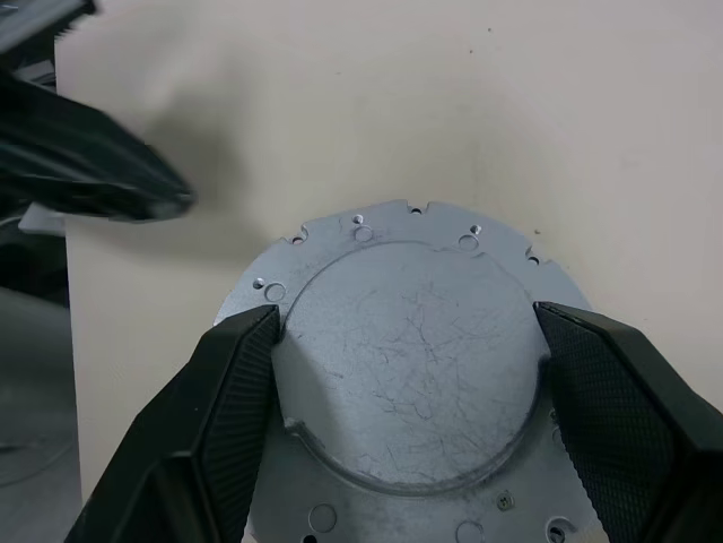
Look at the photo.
<question>Tell me the distance from the viewpoint to the flat grey lid near [414, 362].</question>
<answer>In this image, the depth of the flat grey lid near [414, 362] is roughly 9 cm.</answer>
<question>What distance is pixel [375, 223] from the camera at?</question>
<answer>In this image, the depth of pixel [375, 223] is roughly 11 cm.</answer>
<question>Tell me the distance between the camera and pixel [589, 325].</question>
<answer>Looking through the camera, pixel [589, 325] is about 8 cm away.</answer>
